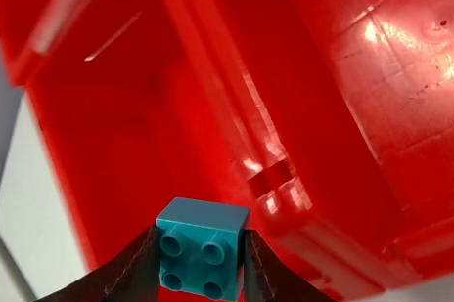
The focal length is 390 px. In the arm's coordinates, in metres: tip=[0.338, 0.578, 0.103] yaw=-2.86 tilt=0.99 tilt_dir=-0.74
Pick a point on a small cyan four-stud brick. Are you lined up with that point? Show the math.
Small cyan four-stud brick: at (202, 259)
Spot straight below the gripper: (202, 236)
Error right in the image ≈ 0.007 m
Error up in the image ≈ -0.006 m
Image right, in the arm's axes = (cos(yaw), sin(yaw)) = (cos(-2.86), sin(-2.86)) = (-0.961, -0.278)
Image up, in the arm's axes = (-sin(yaw), cos(yaw)) = (0.278, -0.961)
Move = error right · image right + error up · image up = 0.007 · (-0.961, -0.278) + (-0.006) · (0.278, -0.961) = (-0.008, 0.004) m
Target = tip + move = (0.338, 0.578) + (-0.008, 0.004) = (0.330, 0.582) m
Distance to move = √((-0.008)² + 0.004²) = 0.009 m
Lined up (within 0.02 m)? 0.009 < 0.02, so yes
